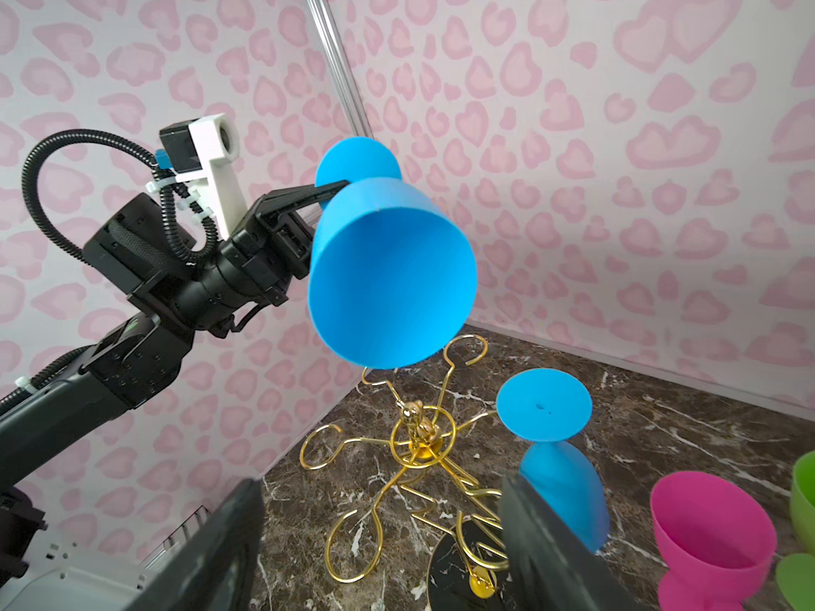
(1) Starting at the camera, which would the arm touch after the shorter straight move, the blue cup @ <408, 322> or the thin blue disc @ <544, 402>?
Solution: the blue cup
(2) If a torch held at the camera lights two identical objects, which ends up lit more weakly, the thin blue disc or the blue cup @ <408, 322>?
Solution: the thin blue disc
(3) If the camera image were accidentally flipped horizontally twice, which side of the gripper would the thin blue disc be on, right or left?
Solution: right
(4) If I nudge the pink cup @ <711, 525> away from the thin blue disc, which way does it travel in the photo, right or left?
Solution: right
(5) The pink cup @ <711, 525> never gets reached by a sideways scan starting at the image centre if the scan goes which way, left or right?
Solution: left
